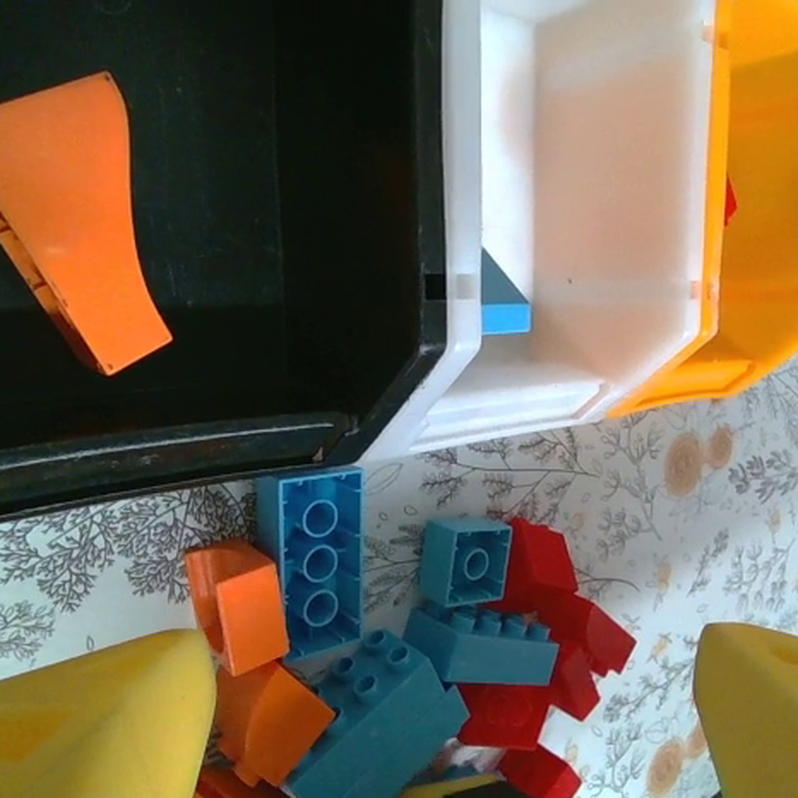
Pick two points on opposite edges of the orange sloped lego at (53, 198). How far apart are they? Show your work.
Actual size ≈ 6.5 cm
Edge pixels: (22, 98), (109, 374)
Apparent size = √((109 − 22)² + (374 − 98)²) = 289 px
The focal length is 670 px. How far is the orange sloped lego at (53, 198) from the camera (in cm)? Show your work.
Depth = focal length × actual size / apparent size = 670 × 6.5 / 289 = 15.1 cm
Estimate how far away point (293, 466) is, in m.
0.20
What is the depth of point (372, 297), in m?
0.18
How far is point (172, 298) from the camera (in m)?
0.20
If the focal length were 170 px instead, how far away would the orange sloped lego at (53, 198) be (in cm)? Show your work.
Depth = focal length × actual size / apparent size = 170 × 6.5 / 289 = 3.8 cm
